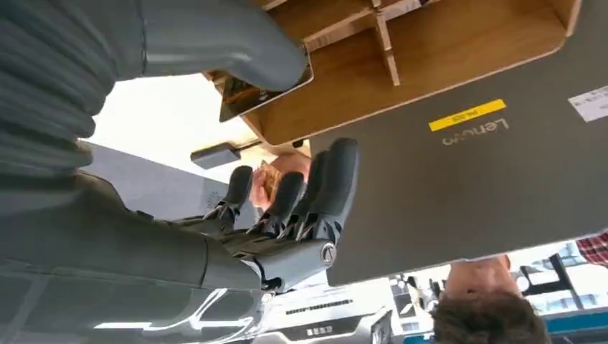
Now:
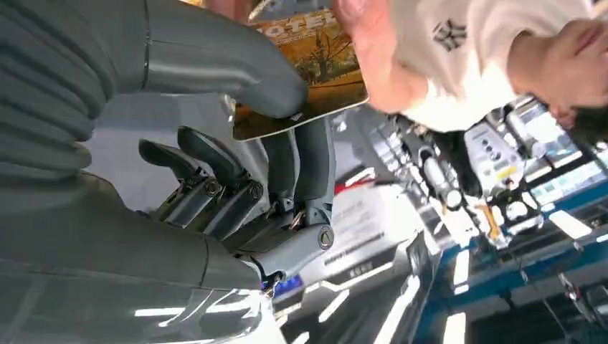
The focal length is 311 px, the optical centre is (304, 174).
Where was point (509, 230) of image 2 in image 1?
out of view
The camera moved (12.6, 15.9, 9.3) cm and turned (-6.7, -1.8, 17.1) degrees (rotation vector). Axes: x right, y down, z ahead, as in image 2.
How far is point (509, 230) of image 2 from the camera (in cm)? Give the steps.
In image 1: out of view, so can't triangulate
Estimated depth ≈ 172.3 cm
